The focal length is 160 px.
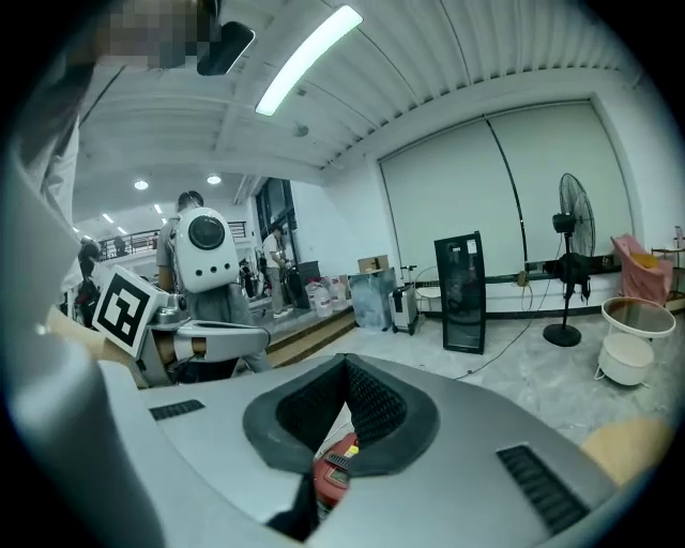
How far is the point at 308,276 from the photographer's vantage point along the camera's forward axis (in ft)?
10.079

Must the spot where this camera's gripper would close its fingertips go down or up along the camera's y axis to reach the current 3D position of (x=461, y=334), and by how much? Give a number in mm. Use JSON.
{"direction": "down", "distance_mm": 489}

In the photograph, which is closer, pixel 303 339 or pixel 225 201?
pixel 303 339

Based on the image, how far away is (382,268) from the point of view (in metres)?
2.515

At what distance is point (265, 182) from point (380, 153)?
536.9 cm

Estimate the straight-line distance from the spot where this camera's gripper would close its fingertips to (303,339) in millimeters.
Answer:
2226

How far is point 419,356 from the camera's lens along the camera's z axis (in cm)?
140.8

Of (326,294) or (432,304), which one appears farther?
(326,294)

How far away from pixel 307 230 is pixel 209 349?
12.868ft

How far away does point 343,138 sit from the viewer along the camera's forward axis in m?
2.173

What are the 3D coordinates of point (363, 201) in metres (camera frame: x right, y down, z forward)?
(0.308, -1.281, 2.612)

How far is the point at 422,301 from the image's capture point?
2.225 m

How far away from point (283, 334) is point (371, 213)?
2.331m

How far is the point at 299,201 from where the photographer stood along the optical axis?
380.0 cm

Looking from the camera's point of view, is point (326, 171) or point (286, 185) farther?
point (286, 185)

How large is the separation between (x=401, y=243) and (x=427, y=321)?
4.201 feet

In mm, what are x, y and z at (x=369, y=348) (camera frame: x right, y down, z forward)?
(285, 849, 1781)

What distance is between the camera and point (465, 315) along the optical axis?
121.2 centimetres

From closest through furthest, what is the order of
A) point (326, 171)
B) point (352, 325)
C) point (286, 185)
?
point (352, 325) < point (326, 171) < point (286, 185)

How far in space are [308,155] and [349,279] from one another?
2334 millimetres

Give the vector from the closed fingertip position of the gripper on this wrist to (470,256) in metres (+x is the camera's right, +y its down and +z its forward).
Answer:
(1.019, -0.213, 1.001)

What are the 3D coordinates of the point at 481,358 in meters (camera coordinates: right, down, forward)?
(1.207, 0.731, 1.086)

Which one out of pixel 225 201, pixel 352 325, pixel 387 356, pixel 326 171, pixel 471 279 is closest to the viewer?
pixel 471 279

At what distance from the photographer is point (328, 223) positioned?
3266 millimetres

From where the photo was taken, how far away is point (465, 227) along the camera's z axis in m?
1.856

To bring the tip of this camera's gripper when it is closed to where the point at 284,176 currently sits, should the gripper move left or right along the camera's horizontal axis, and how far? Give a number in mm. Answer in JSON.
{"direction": "left", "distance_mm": 1085}

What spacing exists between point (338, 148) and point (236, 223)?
655.5 cm
